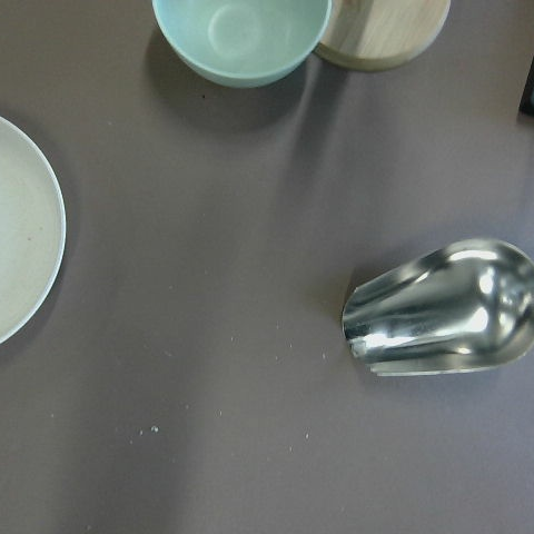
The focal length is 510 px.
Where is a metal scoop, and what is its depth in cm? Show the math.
Pixel: (462, 308)
Edge pixels: (474, 239), (483, 369)
Apparent span = √((483 - 474)² + (369 - 239)²) = 130 px
Actual span ≈ 9.9 cm
Depth = focal length · actual span / apparent span = 510 · 9.9 / 130 = 38.8 cm
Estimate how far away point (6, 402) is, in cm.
39.6
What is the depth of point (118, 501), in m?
0.391
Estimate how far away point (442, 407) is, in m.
0.412
